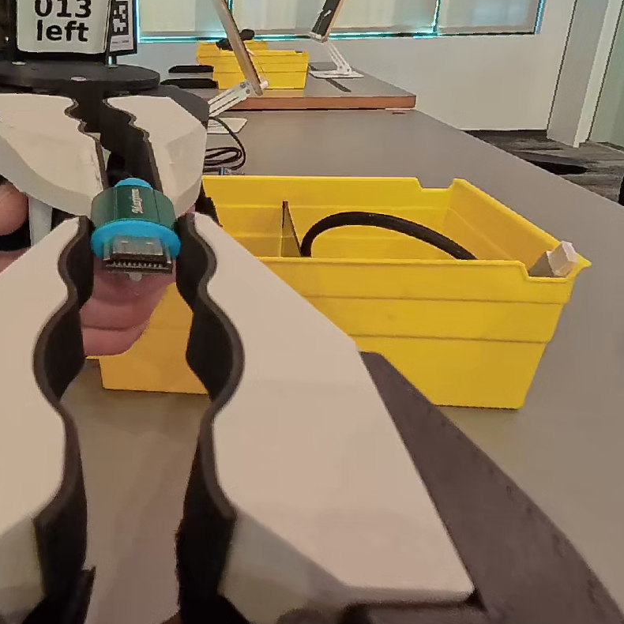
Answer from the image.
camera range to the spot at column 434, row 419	0.09 m
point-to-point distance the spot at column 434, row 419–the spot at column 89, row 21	0.24 m
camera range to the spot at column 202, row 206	0.50 m
